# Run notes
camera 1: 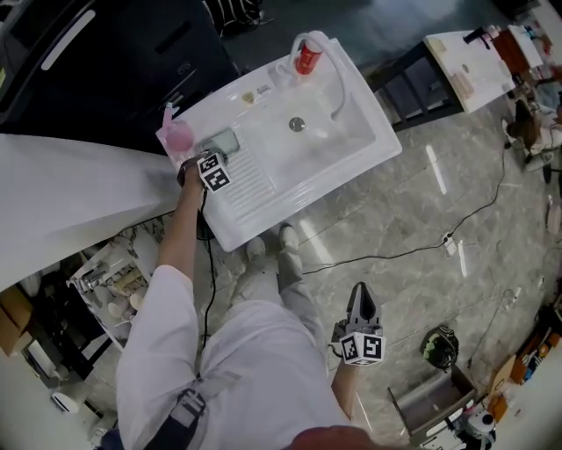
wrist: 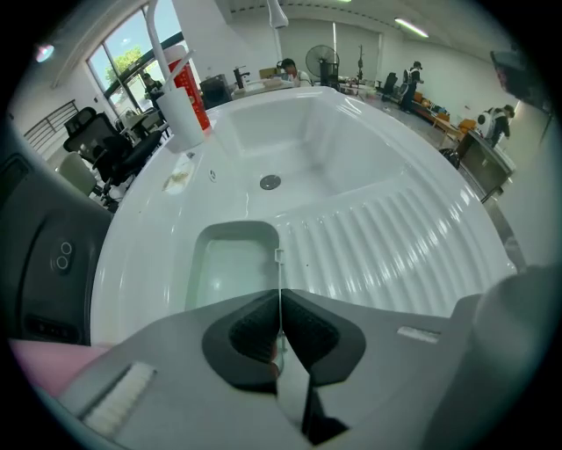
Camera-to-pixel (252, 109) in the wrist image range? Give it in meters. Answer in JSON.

{"answer_m": 0.320}

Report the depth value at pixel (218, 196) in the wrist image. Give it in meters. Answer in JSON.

{"answer_m": 0.217}

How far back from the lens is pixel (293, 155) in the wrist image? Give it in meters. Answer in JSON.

{"answer_m": 0.388}

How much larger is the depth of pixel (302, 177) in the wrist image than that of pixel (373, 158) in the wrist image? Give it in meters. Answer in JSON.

{"answer_m": 0.162}

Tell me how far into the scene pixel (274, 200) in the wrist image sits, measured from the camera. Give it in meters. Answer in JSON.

{"answer_m": 0.325}

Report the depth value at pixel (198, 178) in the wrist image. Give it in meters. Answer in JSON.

{"answer_m": 0.175}

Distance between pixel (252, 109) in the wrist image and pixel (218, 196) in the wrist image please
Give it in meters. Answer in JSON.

{"answer_m": 0.317}

